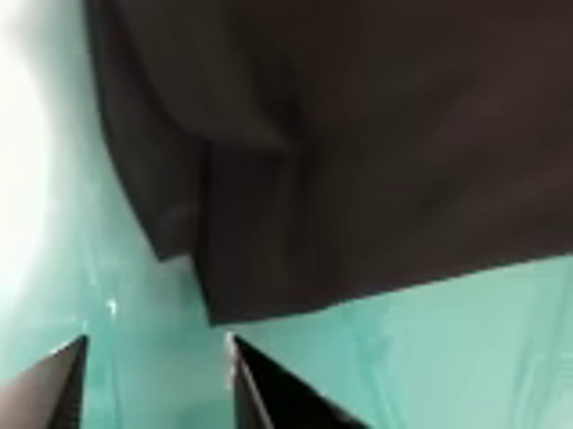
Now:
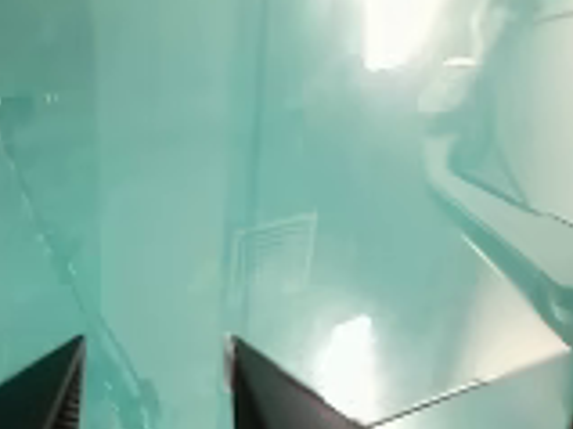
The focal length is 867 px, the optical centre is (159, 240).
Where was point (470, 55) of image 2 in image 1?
out of view
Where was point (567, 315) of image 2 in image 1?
out of view
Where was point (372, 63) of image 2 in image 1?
out of view
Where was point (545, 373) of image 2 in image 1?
out of view
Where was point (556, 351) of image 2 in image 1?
out of view
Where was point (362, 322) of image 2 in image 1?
out of view
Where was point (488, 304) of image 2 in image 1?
out of view
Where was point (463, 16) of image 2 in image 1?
out of view
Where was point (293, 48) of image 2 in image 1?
out of view
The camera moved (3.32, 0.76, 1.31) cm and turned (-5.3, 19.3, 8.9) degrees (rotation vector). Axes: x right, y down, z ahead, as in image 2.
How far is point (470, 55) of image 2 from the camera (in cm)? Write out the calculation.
In image 1: out of view, so can't triangulate
Depth ~ 40.1 cm
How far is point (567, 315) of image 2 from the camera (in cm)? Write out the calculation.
In image 1: out of view, so can't triangulate
Depth ~ 52.5 cm
